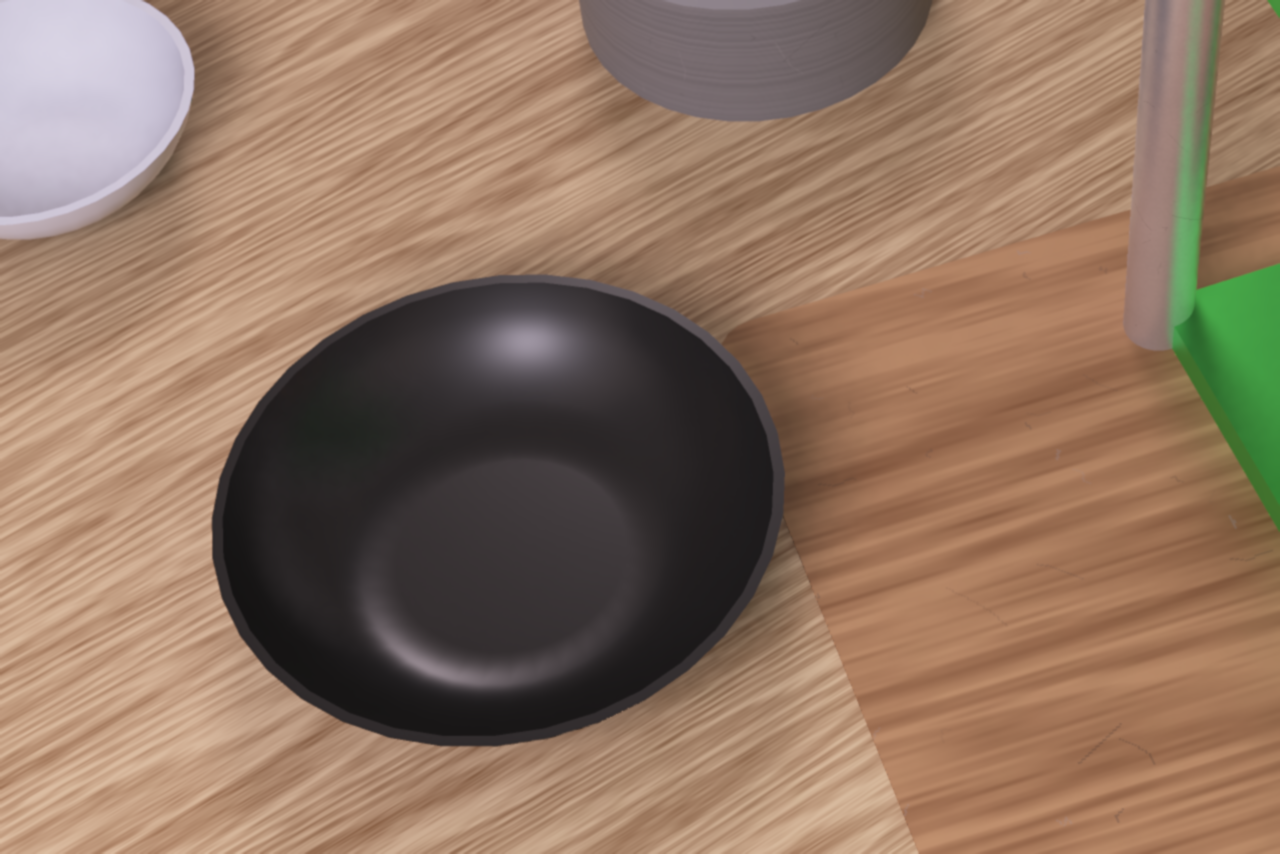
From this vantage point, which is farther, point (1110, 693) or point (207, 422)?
point (207, 422)

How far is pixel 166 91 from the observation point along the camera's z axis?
841 mm

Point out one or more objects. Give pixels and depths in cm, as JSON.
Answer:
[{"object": "bowl", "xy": [498, 510], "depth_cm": 74.3}]

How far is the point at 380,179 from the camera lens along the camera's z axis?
0.829 metres

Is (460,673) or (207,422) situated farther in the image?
(207,422)

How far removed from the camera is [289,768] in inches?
27.73

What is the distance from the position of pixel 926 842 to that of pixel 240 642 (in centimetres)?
19.6

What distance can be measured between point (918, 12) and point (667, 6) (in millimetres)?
88

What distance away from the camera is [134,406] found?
78.4 centimetres

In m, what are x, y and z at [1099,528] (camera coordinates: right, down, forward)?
(0.125, 0.028, 0.723)

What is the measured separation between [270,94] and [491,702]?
250 millimetres

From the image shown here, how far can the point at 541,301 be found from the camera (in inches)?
29.83

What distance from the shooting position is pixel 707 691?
2.315 ft

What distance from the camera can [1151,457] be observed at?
0.735 metres

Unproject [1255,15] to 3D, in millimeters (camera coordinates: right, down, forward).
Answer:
(192, -129, 834)

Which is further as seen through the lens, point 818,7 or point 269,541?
point 818,7

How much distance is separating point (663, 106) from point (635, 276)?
69mm

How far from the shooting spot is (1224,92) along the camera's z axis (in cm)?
81.5
